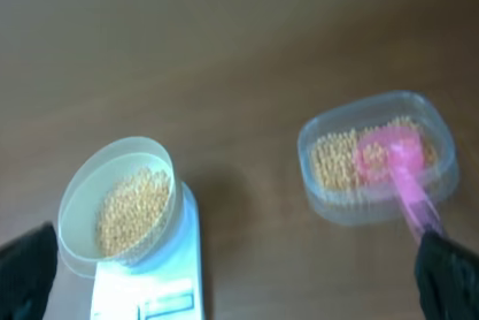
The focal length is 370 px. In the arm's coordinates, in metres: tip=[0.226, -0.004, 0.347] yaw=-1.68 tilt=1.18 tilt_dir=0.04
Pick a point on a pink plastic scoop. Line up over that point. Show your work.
Pink plastic scoop: pixel (387, 157)
Going straight down, the gripper lands: below the picture
Offset right in the picture ≈ 0.074 m
Offset up in the picture ≈ 0.213 m
Picture right, in the arm's axes = (cos(yaw), sin(yaw)) = (cos(-1.68), sin(-1.68)) = (-0.109, -0.994)
Picture up, in the arm's axes = (-sin(yaw), cos(yaw)) = (0.994, -0.109)
Move = offset right × picture right + offset up × picture up = 0.074 × (-0.109, -0.994) + 0.213 × (0.994, -0.109) = (0.204, -0.097) m
Target = tip + move = (0.226, -0.004) + (0.204, -0.097) = (0.430, -0.101) m
Length of the move = √(0.204² + (-0.097)²) = 0.226 m
Lined up to begin with (within 0.02 m)? 0.226 ≥ 0.02, so no
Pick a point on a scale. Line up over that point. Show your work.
Scale: pixel (153, 290)
Going straight down, the gripper lands: below the picture
Offset right in the picture ≈ -0.234 m
Offset up in the picture ≈ 0.103 m
Picture right, in the arm's axes = (cos(yaw), sin(yaw)) = (cos(-1.68), sin(-1.68)) = (-0.109, -0.994)
Picture up, in the arm's axes = (-sin(yaw), cos(yaw)) = (0.994, -0.109)
Move = offset right × picture right + offset up × picture up = -0.234 × (-0.109, -0.994) + 0.103 × (0.994, -0.109) = (0.128, 0.221) m
Target = tip + move = (0.226, -0.004) + (0.128, 0.221) = (0.354, 0.217) m
Length of the move = √(0.128² + 0.221²) = 0.255 m
Lined up to begin with (within 0.02 m)? 0.255 ≥ 0.02, so no
